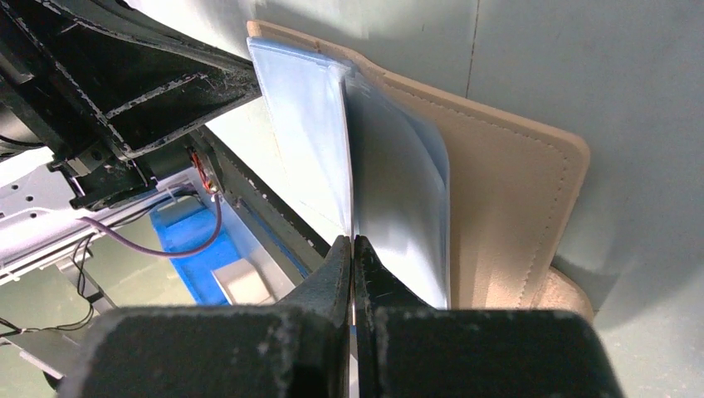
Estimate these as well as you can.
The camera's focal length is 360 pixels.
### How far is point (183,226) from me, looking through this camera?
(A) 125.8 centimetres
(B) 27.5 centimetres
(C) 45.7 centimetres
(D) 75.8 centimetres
D

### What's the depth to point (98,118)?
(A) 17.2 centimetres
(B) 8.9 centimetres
A

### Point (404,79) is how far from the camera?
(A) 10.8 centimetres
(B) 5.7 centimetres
A

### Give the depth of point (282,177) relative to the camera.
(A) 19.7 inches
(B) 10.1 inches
B

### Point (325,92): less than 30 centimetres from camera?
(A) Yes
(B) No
A

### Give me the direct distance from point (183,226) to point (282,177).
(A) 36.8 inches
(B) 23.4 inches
B

